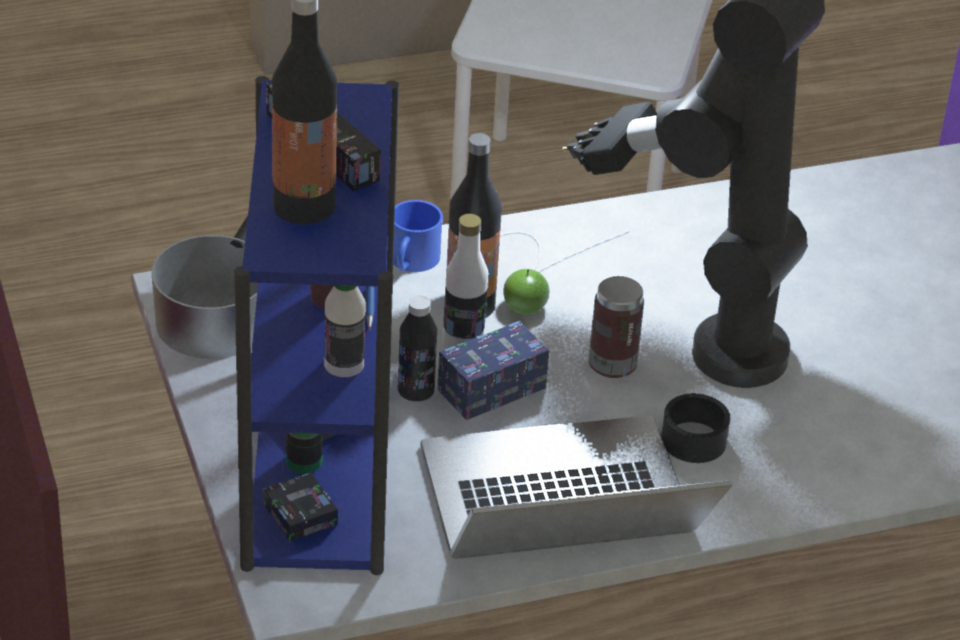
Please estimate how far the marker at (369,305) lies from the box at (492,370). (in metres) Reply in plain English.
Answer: distance from the marker at (369,305) to the box at (492,370) is roughly 0.28m
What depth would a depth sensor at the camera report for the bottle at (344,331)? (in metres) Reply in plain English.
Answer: In this image, the depth of the bottle at (344,331) is roughly 3.09m.
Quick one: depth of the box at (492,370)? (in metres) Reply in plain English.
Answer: From where the picture was taken, the box at (492,370) is about 3.45m away.
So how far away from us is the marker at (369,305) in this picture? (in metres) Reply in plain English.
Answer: The z-distance from the camera to the marker at (369,305) is 3.24m.
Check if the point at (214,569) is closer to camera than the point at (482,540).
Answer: nope
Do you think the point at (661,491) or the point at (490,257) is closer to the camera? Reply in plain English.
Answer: Checking the point at (661,491) against the point at (490,257), the one with less depth is the point at (661,491).
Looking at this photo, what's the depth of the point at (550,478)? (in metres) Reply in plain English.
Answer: The camera depth at the point at (550,478) is 3.37m.
